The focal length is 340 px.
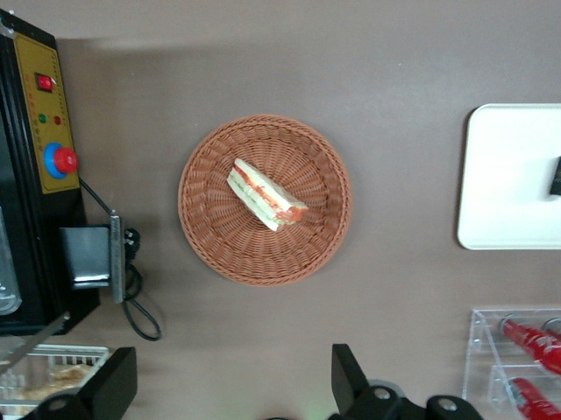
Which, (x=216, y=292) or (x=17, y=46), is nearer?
(x=17, y=46)

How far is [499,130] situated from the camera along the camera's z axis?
606 mm

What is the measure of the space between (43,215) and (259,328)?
1.395 feet

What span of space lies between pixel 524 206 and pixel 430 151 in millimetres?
210

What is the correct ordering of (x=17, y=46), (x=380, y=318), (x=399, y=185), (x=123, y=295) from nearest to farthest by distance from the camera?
(x=17, y=46), (x=123, y=295), (x=399, y=185), (x=380, y=318)

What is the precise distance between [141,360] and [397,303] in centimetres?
53.2

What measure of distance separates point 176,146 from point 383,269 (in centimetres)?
45.1

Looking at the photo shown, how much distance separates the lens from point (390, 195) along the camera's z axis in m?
0.631

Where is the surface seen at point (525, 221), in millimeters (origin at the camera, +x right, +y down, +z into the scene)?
(459, 14, 639)

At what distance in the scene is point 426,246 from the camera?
2.131 ft

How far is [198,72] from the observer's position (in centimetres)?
58.9

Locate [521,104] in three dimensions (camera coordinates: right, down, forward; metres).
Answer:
(0.422, -0.195, 0.598)

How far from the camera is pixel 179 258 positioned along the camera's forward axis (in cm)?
65.2

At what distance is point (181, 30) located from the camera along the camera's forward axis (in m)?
0.576

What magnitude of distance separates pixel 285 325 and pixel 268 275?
0.437 ft

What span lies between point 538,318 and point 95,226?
86.0cm

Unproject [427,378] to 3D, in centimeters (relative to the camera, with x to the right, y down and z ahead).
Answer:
(30.1, 34.3, 70.4)

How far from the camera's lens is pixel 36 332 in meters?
0.513

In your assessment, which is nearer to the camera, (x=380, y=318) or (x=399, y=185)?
(x=399, y=185)

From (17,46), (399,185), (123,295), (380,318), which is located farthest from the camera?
(380,318)

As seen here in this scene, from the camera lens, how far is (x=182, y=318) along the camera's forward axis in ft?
2.216

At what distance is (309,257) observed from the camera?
0.612m
